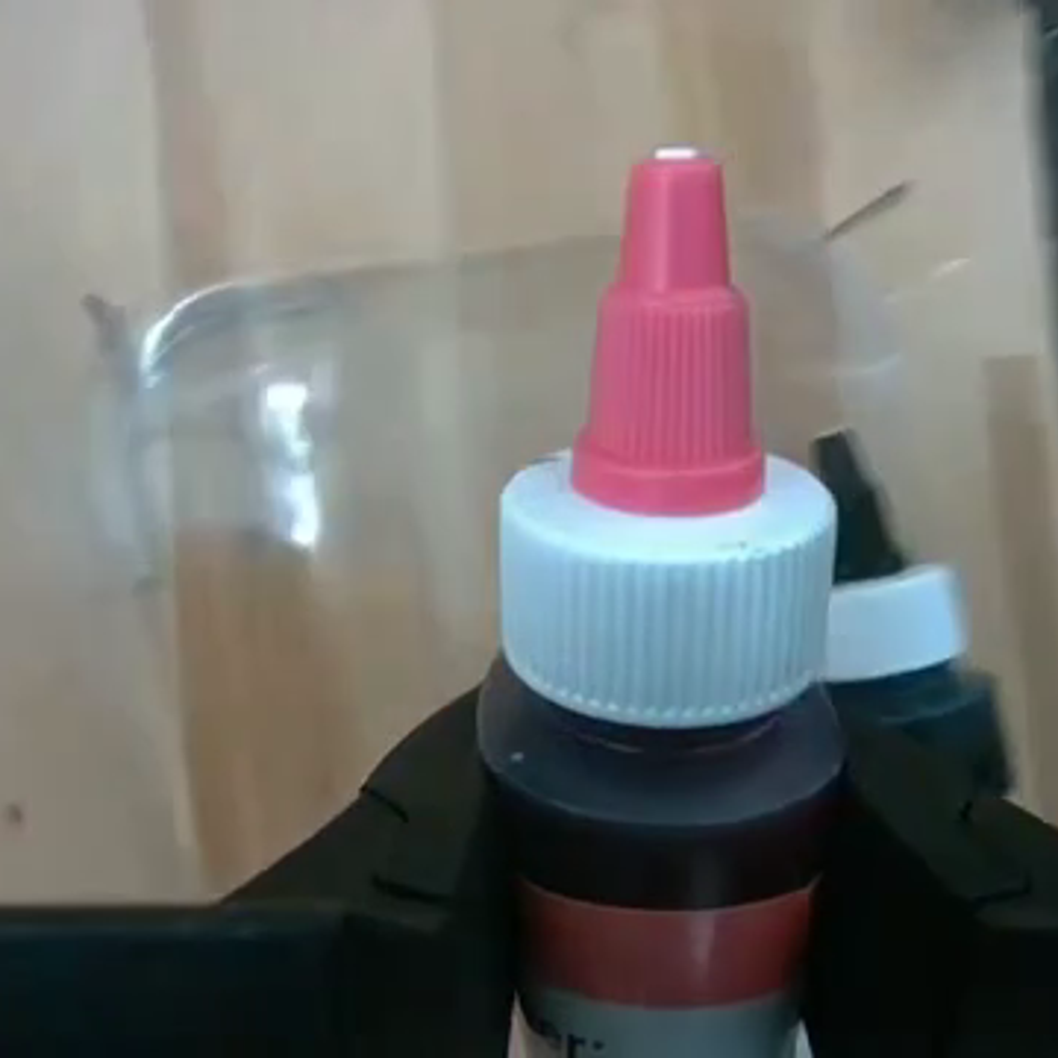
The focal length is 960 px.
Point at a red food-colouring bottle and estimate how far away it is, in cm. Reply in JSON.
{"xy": [656, 724], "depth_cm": 7.3}
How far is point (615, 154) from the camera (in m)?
0.16
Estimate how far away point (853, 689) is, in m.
0.14
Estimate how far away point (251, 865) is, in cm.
13.5
